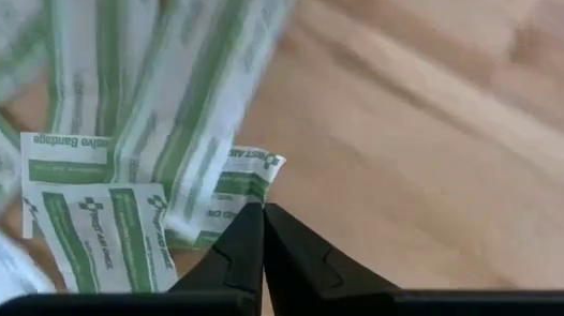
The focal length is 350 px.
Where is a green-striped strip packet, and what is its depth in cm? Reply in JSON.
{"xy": [99, 220], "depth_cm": 11.4}
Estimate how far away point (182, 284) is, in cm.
5.9
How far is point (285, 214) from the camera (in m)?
0.095
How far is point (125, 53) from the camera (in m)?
0.105
